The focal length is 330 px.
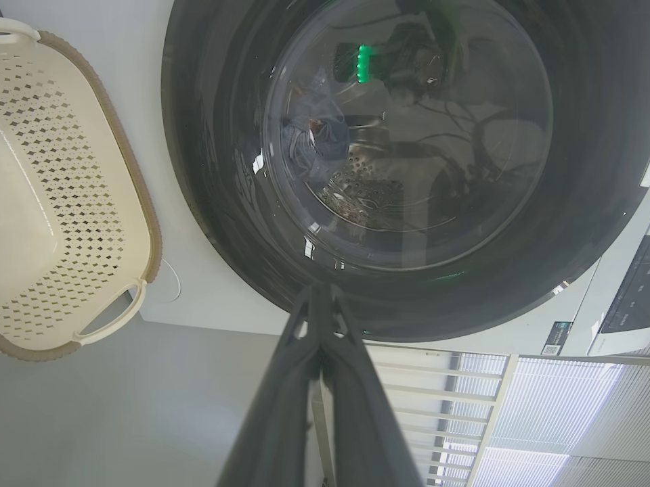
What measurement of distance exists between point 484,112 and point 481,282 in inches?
7.11

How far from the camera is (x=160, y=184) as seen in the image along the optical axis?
40.2cm

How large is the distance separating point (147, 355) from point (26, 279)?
0.271 meters

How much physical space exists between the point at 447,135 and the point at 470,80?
5.3 cm

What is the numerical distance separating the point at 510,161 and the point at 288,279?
26.8 cm

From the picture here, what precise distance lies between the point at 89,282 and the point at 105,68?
246mm

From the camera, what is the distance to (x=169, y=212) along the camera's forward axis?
0.422 metres

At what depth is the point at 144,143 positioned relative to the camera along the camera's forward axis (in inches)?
14.82

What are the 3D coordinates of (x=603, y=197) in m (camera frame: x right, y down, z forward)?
(0.255, -0.042, 0.286)

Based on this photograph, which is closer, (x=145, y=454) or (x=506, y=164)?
(x=506, y=164)

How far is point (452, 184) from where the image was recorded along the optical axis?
1.122 feet

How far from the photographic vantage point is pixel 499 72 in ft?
0.941

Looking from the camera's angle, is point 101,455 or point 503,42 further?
point 101,455

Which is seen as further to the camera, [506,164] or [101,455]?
[101,455]

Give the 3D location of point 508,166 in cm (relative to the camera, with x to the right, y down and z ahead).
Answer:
(18.3, -7.7, 31.9)

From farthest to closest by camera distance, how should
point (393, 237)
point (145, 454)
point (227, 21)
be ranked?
1. point (145, 454)
2. point (393, 237)
3. point (227, 21)

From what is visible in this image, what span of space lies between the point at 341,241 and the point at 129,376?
0.451m

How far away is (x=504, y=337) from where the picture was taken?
42.7cm

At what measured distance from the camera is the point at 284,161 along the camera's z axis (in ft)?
1.223

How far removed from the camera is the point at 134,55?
0.324m

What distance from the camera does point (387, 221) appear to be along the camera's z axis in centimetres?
37.7

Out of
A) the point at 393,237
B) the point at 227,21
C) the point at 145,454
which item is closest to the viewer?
the point at 227,21

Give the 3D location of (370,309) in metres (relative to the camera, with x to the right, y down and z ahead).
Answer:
(0.055, 0.080, 0.395)
